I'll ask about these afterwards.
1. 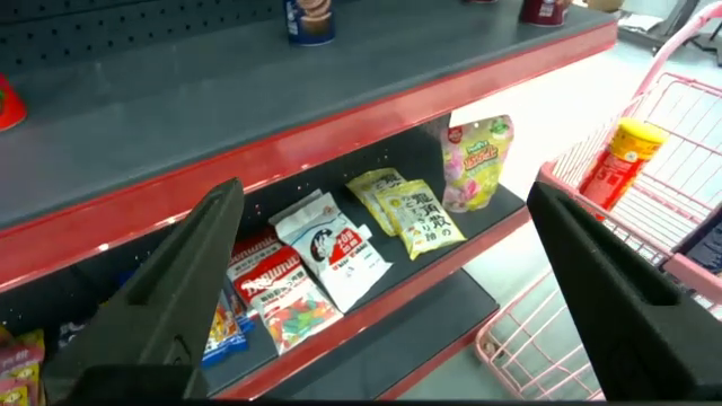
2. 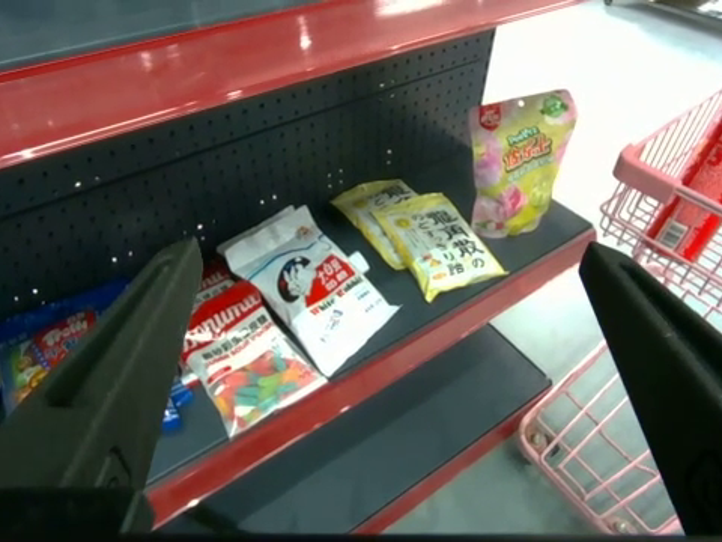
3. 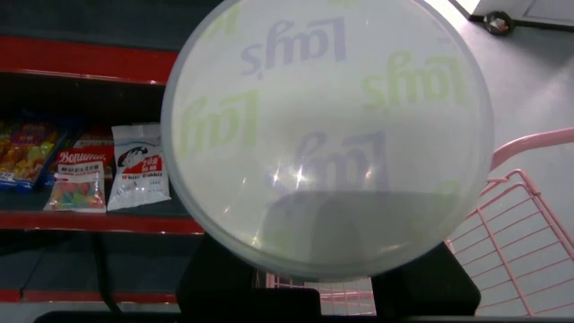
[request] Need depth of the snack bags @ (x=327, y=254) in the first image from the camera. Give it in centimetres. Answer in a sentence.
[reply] It's 70.0 centimetres away.
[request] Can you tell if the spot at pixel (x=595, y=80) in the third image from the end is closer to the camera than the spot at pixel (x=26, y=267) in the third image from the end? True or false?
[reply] False.
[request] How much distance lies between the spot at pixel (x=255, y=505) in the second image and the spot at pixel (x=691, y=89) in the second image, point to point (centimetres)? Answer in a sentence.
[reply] I get 291.5 centimetres.
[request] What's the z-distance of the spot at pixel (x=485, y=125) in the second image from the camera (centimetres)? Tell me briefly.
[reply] Estimated at 67.2 centimetres.
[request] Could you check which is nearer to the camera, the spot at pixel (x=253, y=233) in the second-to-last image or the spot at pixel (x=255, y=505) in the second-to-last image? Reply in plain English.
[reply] Looks like the spot at pixel (x=253, y=233) in the second-to-last image.
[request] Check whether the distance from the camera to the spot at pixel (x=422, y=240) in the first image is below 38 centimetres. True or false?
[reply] False.
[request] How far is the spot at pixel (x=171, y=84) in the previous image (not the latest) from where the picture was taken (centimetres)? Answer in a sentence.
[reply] It's about 26.6 centimetres away.
